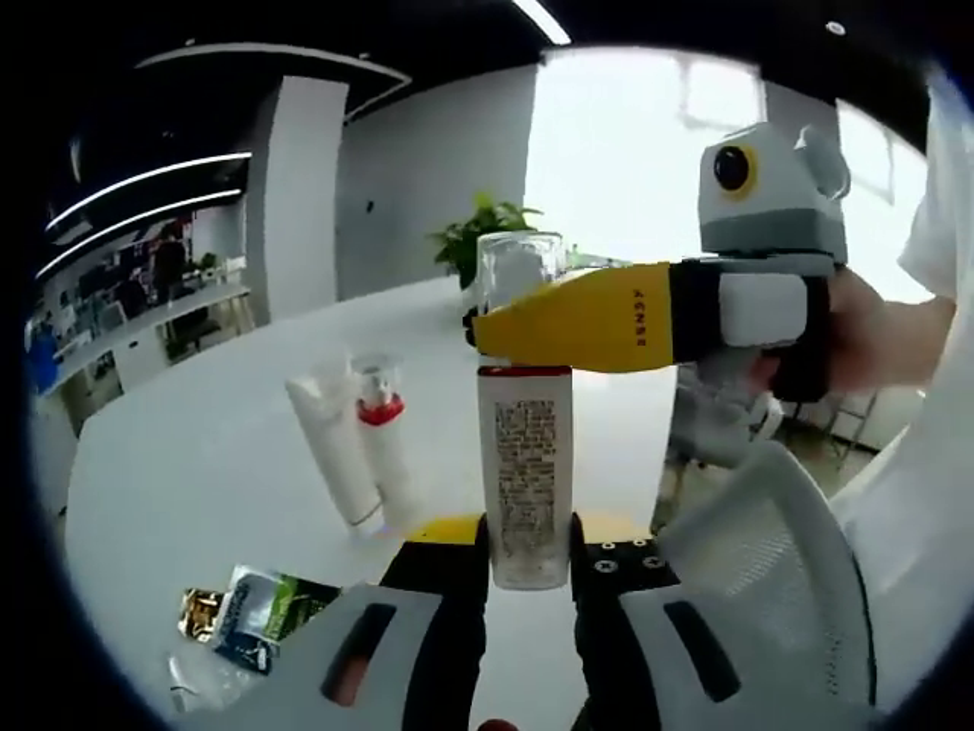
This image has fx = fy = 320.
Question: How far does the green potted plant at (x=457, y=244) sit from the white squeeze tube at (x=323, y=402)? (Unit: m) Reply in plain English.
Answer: Measured in 3D, the distance from the white squeeze tube at (x=323, y=402) to the green potted plant at (x=457, y=244) is 0.843 metres.

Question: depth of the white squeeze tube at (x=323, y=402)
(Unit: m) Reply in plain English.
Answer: The white squeeze tube at (x=323, y=402) sits 0.198 metres from the camera.

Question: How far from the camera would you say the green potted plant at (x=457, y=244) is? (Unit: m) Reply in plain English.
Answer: From the viewpoint of this photo, the green potted plant at (x=457, y=244) is 0.925 metres away.

